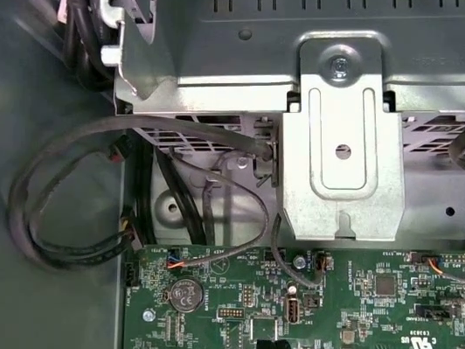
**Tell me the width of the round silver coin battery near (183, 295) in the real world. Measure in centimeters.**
2.2cm

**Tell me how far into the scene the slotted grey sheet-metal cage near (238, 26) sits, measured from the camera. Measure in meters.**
0.130m

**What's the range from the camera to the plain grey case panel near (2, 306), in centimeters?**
11.5cm

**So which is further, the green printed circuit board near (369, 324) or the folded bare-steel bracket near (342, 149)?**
The green printed circuit board

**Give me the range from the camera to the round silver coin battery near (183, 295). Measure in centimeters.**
21.3cm

